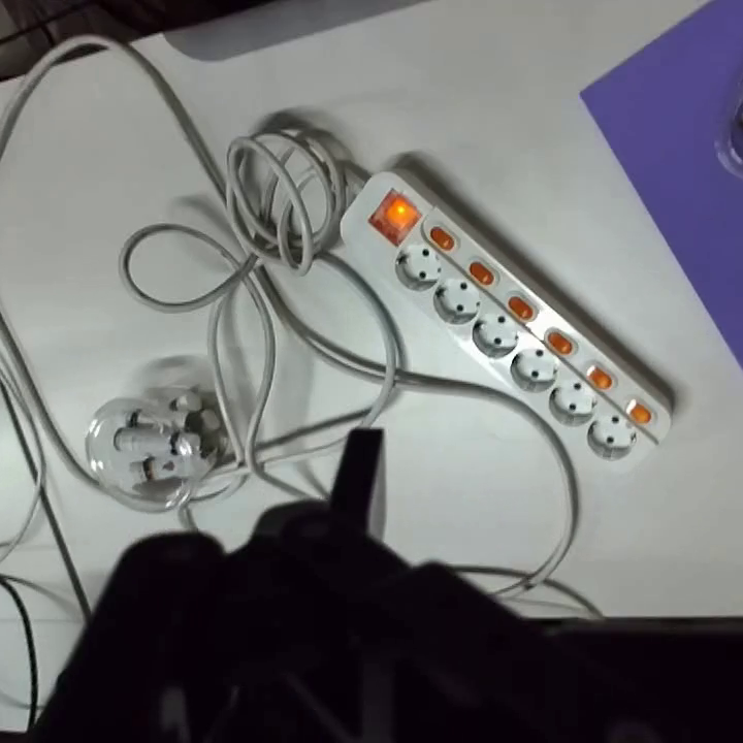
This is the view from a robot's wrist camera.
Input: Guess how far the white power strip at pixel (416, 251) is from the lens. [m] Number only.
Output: 0.612
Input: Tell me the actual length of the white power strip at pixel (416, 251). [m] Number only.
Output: 0.315
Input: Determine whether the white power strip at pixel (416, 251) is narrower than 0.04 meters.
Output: no
